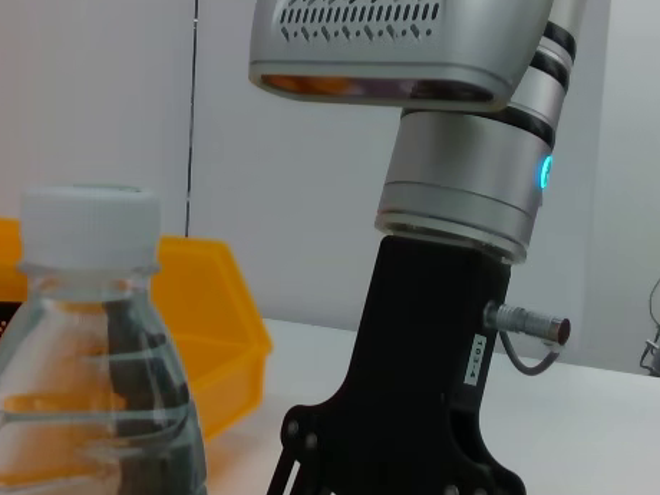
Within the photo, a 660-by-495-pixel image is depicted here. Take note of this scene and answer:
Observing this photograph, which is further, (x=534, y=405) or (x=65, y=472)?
(x=534, y=405)

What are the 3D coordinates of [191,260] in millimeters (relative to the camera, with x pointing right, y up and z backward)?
(-84, -8, -530)

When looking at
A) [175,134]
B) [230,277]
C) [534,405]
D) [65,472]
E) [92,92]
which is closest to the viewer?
[65,472]

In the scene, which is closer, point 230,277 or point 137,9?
point 230,277

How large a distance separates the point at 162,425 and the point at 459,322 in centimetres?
13.2

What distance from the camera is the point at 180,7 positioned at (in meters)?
0.869

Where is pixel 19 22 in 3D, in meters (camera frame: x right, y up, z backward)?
(-0.234, 0.170, -0.649)

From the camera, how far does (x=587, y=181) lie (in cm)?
78.1

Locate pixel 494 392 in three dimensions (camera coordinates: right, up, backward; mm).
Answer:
(123, -109, -670)

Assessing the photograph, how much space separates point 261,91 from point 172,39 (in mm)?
103

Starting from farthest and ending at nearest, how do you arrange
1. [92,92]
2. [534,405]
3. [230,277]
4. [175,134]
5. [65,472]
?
[175,134]
[92,92]
[534,405]
[230,277]
[65,472]

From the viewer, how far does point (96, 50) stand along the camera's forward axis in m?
0.745

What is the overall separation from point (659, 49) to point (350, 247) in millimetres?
1699

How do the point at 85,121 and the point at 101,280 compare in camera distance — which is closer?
the point at 101,280

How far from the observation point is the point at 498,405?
2.109 feet

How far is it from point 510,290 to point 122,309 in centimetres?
64.6

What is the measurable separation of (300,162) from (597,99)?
280 millimetres

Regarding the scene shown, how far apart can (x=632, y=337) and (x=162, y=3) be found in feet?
6.050

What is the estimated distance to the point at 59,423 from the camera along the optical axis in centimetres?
18.9

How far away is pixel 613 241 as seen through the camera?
2.344 meters

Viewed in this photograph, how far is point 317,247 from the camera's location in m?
0.866

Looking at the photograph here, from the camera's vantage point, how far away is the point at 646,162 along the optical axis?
229.6cm

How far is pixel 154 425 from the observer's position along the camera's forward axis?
7.72 inches
